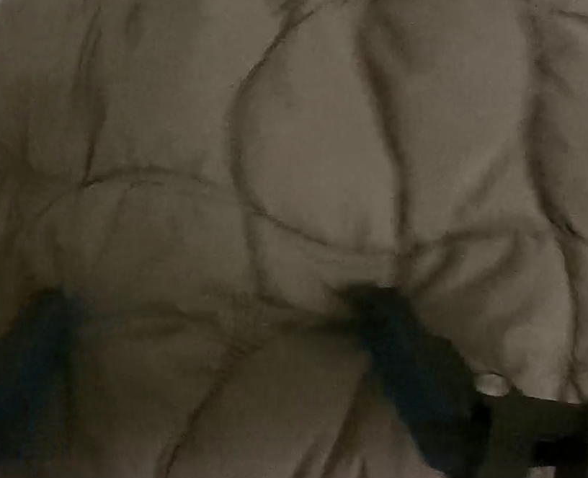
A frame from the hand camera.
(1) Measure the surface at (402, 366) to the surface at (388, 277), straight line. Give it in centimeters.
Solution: About 4.0 centimeters.
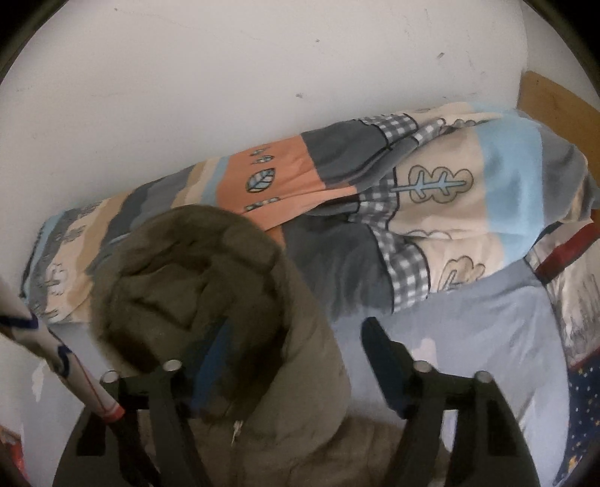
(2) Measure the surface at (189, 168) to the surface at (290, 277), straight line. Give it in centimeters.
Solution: About 50.7 centimeters.
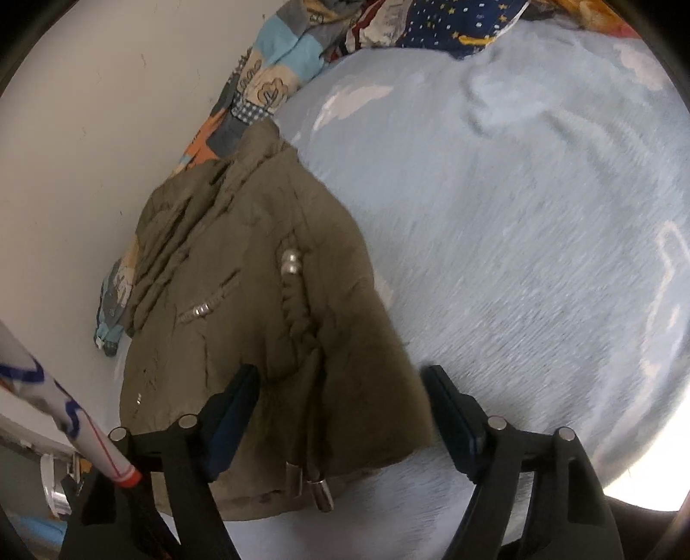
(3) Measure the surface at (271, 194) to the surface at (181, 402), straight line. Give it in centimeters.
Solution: About 18.2 centimeters.
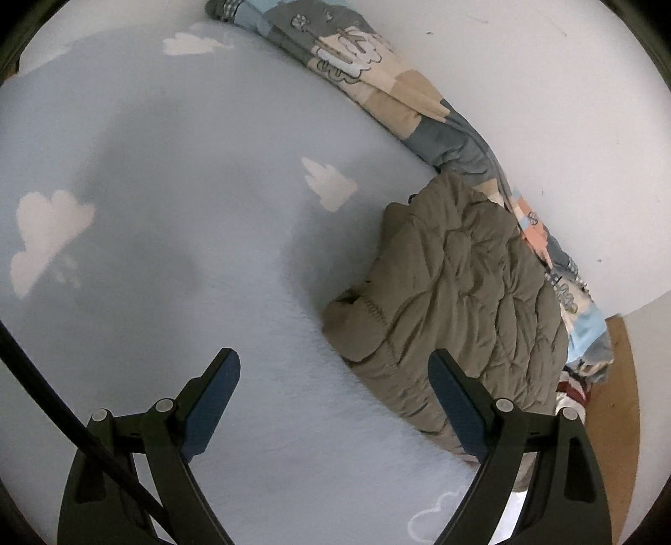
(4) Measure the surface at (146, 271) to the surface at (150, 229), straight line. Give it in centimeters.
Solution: About 3.7 centimeters.
